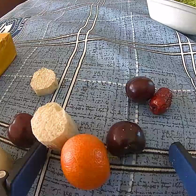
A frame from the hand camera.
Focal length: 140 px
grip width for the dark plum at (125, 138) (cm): 2.8
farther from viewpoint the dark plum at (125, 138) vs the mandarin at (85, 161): dark plum
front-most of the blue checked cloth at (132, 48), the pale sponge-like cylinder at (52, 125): pale sponge-like cylinder
